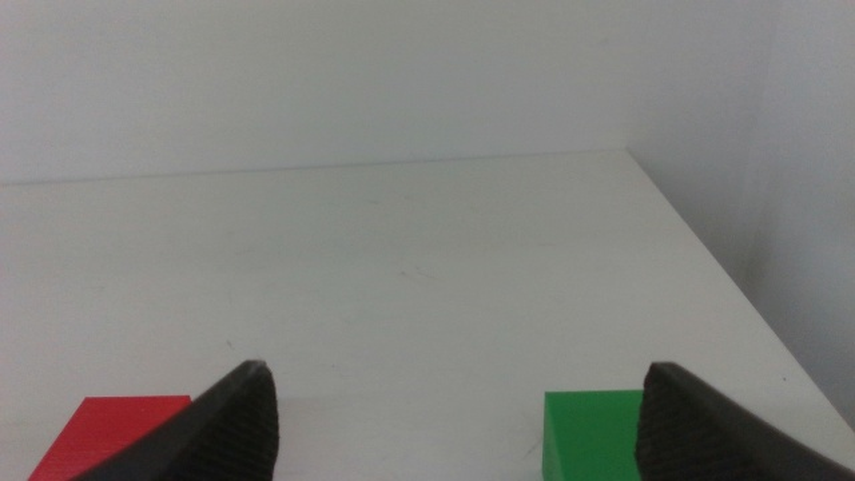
Operator: How should I move, left or right, to get my gripper in line with the red cube near 114,434?
A) right
B) left
Robot: B)
Operator: How far across, left or right, is the green cube near 591,430 from the jaws?
A) right by 2.4 inches
B) left by 2.4 inches
Robot: A)
Operator: What's the distance from my viewpoint to the green cube near 591,430?
A) 14.8 inches
B) 22.6 inches
C) 9.7 inches
Robot: C)
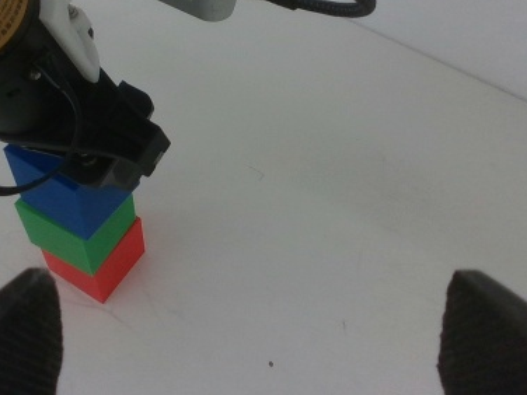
Operator: How should I move, left or right, to get my gripper in line with the yellow sticker near 3,6?
A) left
B) right
Robot: A)
Operator: What's the distance from my viewpoint to the yellow sticker near 3,6?
A) 5.2 inches
B) 8.3 inches
Robot: B)
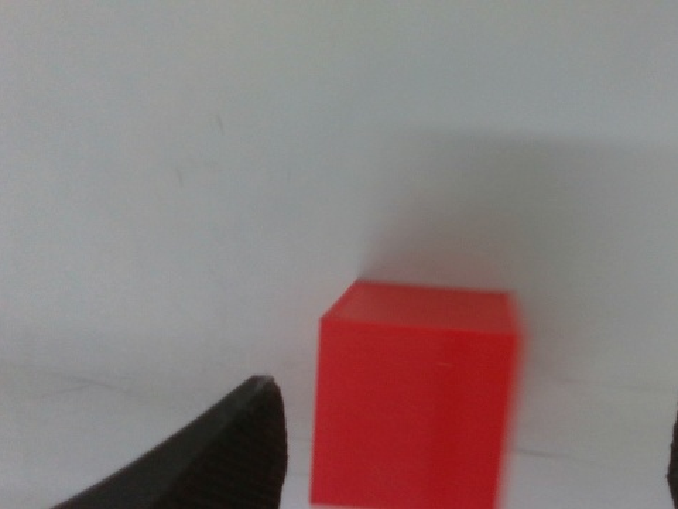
Operator: How should I move, left or right, to get my gripper in line with the cube?
A) right
B) left
Robot: B)
Operator: What's the distance from my viewpoint to the cube?
A) 2.9 inches
B) 6.1 inches
Robot: B)
